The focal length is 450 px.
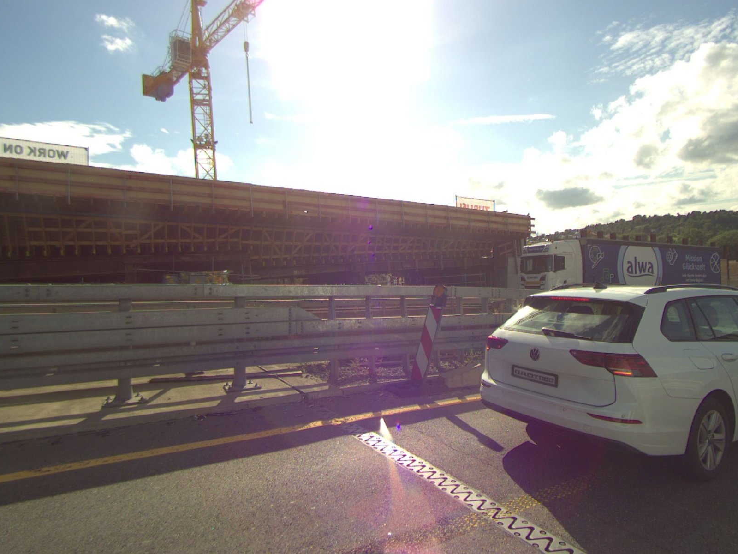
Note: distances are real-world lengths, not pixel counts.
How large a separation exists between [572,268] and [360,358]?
69.6 feet

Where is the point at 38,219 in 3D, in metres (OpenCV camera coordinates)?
(-14.00, -2.33, 19.48)

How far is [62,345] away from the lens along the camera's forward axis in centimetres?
478

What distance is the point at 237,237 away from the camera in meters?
24.1

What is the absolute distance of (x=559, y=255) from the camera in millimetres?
25083

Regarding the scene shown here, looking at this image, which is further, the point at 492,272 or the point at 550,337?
the point at 492,272

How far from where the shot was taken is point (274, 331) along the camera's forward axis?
5999 mm

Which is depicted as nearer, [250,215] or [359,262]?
[250,215]

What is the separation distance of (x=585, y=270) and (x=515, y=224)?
7276 millimetres

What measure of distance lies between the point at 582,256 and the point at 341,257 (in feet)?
46.4

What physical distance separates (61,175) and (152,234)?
6.36 meters

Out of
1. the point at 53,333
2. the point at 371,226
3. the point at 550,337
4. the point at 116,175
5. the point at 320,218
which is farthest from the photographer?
the point at 371,226

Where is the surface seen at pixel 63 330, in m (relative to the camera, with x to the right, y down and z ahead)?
(-3.19, 0.54, 4.80)

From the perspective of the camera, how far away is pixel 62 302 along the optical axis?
5852 millimetres

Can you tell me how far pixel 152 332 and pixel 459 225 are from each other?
25.8 m

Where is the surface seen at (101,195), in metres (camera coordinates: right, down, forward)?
(-11.08, -3.24, 19.02)

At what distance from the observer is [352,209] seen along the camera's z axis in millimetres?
25187

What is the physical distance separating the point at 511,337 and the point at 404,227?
25.1 metres

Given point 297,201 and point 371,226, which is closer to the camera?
point 297,201

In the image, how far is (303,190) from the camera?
23.6 m

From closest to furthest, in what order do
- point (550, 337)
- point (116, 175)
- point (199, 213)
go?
point (550, 337)
point (116, 175)
point (199, 213)

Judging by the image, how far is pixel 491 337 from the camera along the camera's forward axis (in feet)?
12.6

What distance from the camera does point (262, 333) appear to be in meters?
5.67
